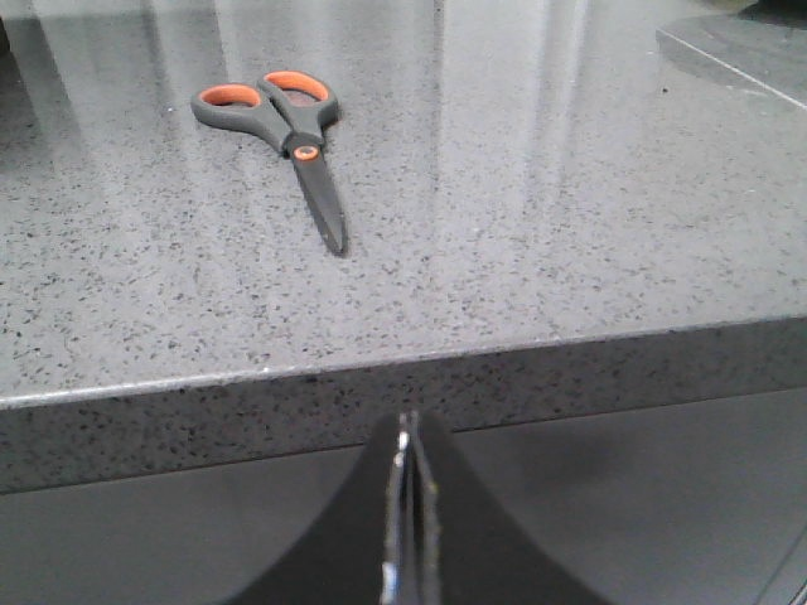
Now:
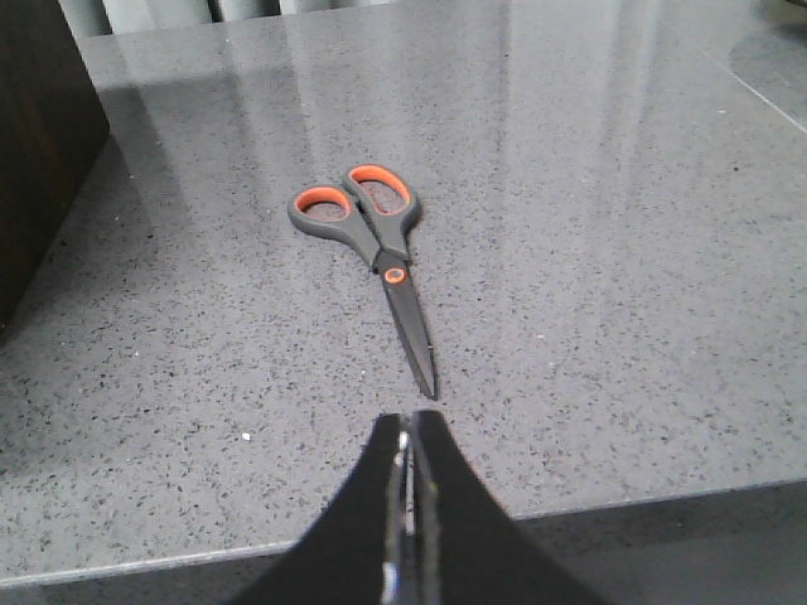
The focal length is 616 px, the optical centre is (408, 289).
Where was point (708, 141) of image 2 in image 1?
[637, 71]
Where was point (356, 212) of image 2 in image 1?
[268, 104]
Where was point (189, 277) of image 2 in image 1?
[68, 157]
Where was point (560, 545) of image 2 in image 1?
[480, 399]
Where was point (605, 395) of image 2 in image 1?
[533, 253]
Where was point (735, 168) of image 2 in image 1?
[664, 90]
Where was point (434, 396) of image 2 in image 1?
[342, 252]
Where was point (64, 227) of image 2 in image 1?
out of view
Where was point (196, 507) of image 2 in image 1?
[36, 350]
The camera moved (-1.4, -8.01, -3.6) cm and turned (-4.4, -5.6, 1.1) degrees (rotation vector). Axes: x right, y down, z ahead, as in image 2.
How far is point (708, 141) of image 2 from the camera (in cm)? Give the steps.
Same point in image 1: (637, 71)
Lens distortion: small
With the camera's turn undone = (637, 71) rotated by (4.4, 5.6, -1.1) degrees = (712, 0)
Shift in y = 0 - 141 = -141 px
Pixels from centre = 0 - 289 = -289 px
Depth = (focal length × move down - pixels from centre × move ahead) / shift = (616 × (-8.01) - (-289) × (-3.6)) / (-141) = (-4934.16 - 1040.4) / (-141) = -5974.56 / (-141) = 42.4 cm
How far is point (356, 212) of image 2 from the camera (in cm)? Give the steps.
Same point in image 1: (268, 104)
Lens distortion: small
With the camera's turn undone = (268, 104) rotated by (4.4, 5.6, -1.1) degrees = (323, 57)
Shift in y = 57 - 212 = -155 px
Pixels from centre = 57 - 289 = -232 px
Depth = (focal length × move down - pixels from centre × move ahead) / shift = (616 × (-8.01) - (-232) × (-3.6)) / (-155) = (-4934.16 - 835.2) / (-155) = -5769.36 / (-155) = 37.2 cm
